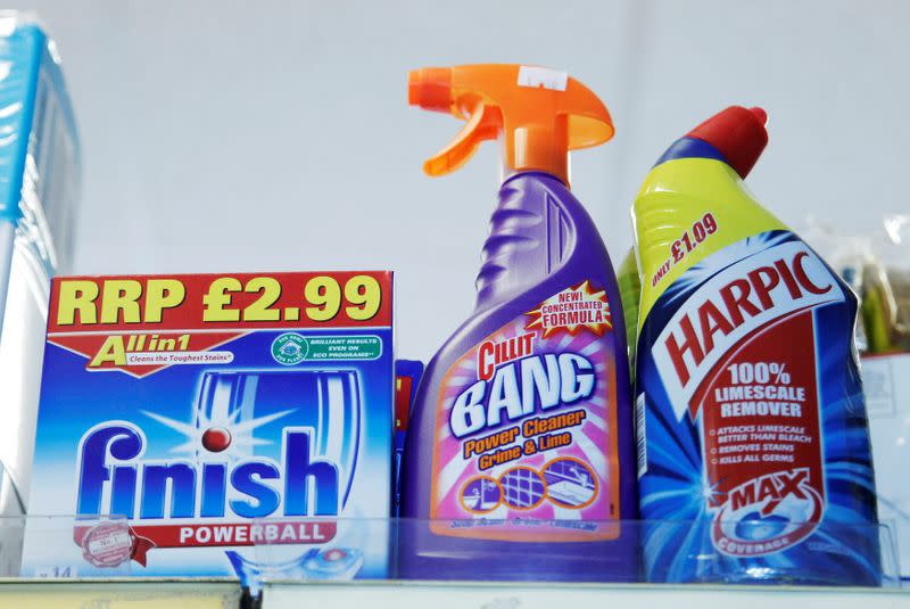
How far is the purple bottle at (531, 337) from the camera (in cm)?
89.5
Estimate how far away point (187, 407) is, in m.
0.895
